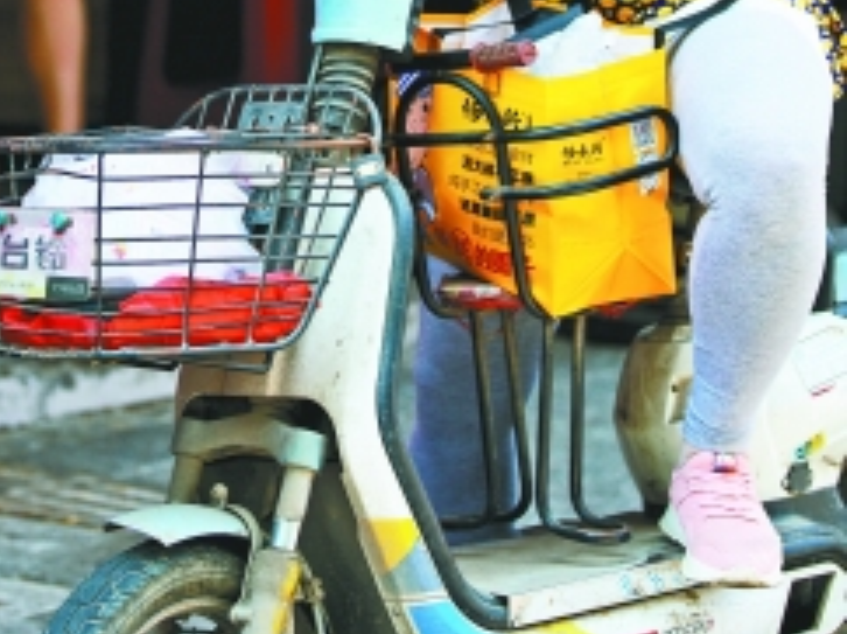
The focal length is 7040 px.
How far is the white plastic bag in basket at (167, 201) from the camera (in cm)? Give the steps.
Edges: (22, 199), (280, 175)
True span ~ 28.5 cm
Span in pixels = sqrt((280 - 22)**2 + (199 - 175)**2) = 259 px
Depth = focal length * true span / span in pixels = 7040 * 28.5 / 259 = 774.7 cm
